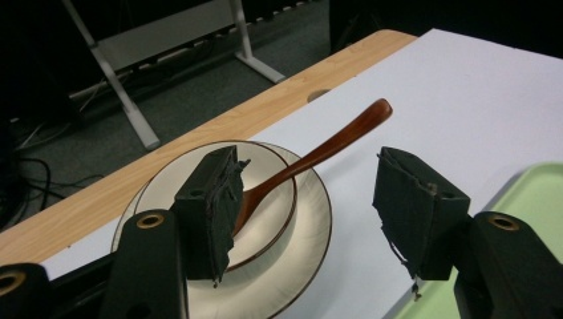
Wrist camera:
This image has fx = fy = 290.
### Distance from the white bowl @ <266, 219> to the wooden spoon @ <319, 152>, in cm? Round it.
Just about 8 centimeters.

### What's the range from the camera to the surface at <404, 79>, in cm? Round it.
40 centimeters or so.

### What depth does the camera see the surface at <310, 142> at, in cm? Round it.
Close to 33 centimeters.

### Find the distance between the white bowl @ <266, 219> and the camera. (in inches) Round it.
About 9 inches from the camera.

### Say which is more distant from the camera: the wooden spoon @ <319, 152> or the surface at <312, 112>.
the surface at <312, 112>

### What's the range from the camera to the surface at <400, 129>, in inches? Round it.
The camera is 13 inches from the surface at <400, 129>.

